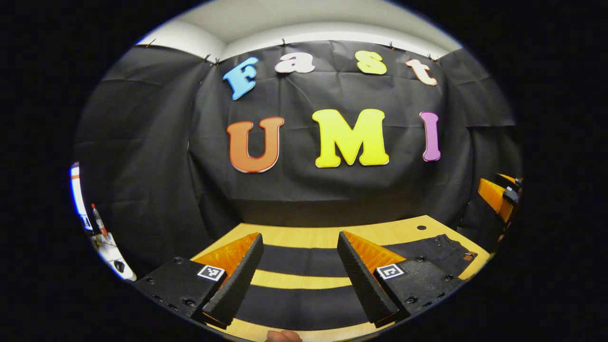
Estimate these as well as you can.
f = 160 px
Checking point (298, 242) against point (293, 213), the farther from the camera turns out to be point (293, 213).
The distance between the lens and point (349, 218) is 0.699 meters.
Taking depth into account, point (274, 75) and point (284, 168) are 0.630 meters apart.
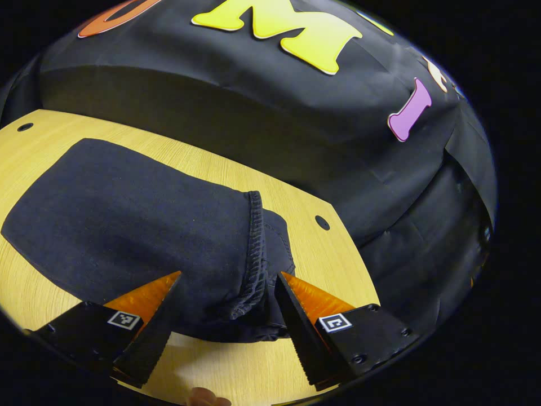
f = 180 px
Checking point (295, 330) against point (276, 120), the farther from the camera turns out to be point (276, 120).
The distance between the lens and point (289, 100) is 0.317 meters.
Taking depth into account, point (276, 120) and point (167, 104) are 0.246 meters apart.
